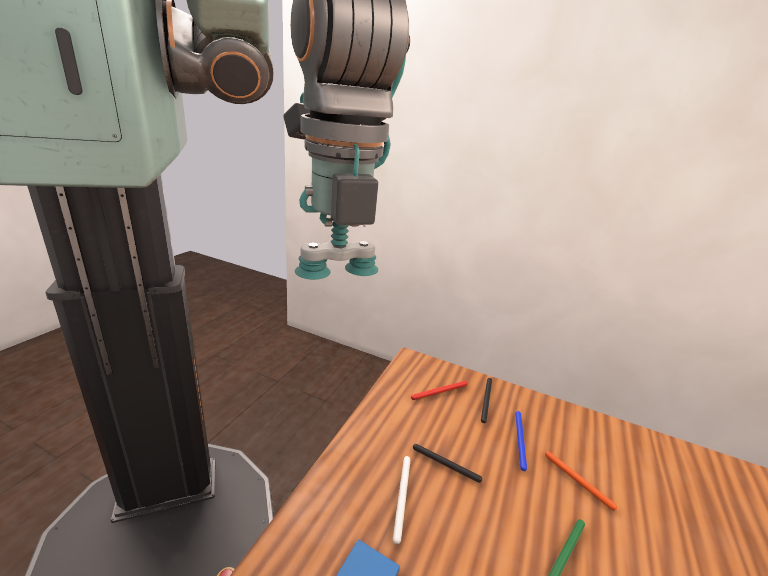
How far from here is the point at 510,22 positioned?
1368mm

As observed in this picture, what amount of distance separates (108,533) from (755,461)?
231.2 cm

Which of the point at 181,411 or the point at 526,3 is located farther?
the point at 526,3

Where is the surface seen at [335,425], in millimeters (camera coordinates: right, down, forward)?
(-217, 614, 1687)

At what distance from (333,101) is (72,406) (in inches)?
79.10

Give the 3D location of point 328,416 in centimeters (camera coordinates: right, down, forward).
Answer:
(-25.4, 58.9, 173.2)

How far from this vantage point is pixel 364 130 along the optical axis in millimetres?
275

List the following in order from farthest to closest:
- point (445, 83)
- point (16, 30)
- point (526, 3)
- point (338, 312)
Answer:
1. point (338, 312)
2. point (445, 83)
3. point (526, 3)
4. point (16, 30)

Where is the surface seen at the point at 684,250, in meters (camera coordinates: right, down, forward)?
(1.112, -0.139, 1.399)

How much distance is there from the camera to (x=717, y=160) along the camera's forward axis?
1271mm

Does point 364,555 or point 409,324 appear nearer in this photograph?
point 364,555

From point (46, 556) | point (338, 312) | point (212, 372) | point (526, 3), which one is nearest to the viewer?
point (46, 556)

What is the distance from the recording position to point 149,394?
2.874 feet

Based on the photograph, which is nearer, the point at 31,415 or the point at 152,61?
the point at 152,61

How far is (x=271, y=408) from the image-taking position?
174.2 centimetres

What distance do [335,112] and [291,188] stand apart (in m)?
1.85

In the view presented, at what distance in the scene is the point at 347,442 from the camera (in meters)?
0.69

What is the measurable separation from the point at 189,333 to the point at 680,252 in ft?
5.45

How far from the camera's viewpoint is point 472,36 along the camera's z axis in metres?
1.43

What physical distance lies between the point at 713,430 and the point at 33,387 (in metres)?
2.98

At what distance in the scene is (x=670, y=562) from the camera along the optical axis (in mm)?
551

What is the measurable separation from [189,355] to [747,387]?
6.490ft

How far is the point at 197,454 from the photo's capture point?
39.63 inches
